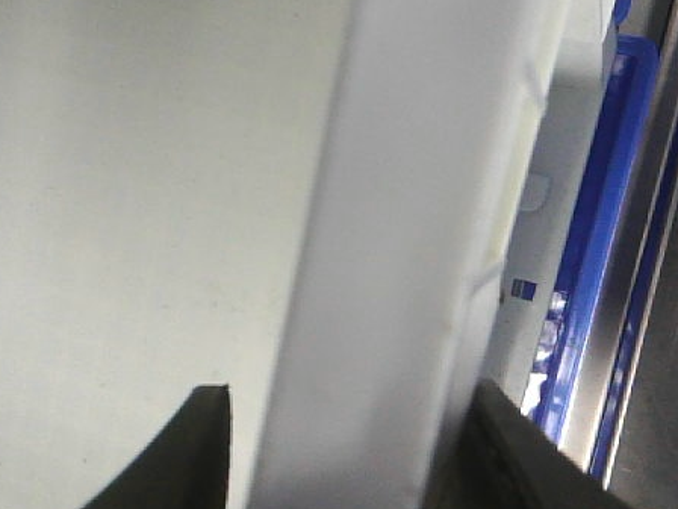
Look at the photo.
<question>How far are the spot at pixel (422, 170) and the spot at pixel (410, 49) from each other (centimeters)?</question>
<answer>1.2 cm.</answer>
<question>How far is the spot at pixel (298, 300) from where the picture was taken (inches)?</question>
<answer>3.1 in.</answer>
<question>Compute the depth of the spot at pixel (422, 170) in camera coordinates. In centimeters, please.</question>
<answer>7.6 cm.</answer>
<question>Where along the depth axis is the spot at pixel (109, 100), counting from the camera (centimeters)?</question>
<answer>31.9 cm.</answer>
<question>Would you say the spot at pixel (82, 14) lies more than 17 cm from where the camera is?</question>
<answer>Yep.</answer>
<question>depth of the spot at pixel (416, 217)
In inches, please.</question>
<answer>3.0 in.</answer>
